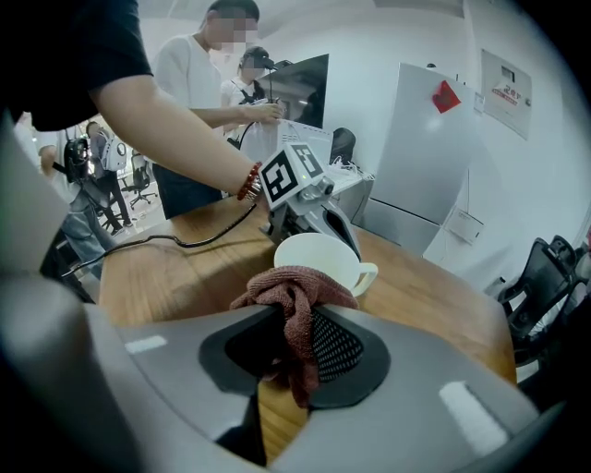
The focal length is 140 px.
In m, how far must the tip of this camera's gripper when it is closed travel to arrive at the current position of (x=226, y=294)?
0.143

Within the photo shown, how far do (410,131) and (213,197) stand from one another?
102.1cm

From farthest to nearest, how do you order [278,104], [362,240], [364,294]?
[278,104]
[362,240]
[364,294]

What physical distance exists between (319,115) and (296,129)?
63.9cm

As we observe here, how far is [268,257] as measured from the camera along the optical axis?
27.2cm

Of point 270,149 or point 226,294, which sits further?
point 270,149

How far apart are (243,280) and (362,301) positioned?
20.2 cm

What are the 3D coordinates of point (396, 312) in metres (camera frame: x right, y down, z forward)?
(0.167, 0.131, 0.187)

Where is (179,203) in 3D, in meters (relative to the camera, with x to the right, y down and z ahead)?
(-0.427, -0.113, 0.413)

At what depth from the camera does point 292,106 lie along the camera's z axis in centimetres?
82.2

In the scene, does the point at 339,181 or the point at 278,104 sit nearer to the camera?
the point at 278,104

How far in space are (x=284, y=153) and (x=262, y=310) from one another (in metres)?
0.166

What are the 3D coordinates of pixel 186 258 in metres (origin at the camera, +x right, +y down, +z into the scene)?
(-0.227, 0.048, 0.242)

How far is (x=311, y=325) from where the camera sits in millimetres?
97

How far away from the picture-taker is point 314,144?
0.632m

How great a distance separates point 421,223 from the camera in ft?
2.299

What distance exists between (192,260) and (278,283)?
24.0 cm

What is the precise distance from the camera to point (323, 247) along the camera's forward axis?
16.4 cm

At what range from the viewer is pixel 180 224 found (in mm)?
331

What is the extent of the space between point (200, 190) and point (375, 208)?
0.952 meters

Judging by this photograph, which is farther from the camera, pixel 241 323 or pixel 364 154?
pixel 364 154

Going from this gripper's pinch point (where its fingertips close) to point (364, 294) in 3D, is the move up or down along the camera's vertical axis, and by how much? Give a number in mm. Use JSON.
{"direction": "down", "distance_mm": 50}

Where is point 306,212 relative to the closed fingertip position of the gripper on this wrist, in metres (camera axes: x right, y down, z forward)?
(0.019, -0.083, 0.078)

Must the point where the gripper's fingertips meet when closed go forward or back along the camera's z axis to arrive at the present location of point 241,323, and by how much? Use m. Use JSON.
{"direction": "back", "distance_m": 0.039}

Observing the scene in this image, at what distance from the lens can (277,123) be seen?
442mm

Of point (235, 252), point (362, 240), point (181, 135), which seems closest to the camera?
point (181, 135)

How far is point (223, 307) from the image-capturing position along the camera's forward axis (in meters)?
0.179
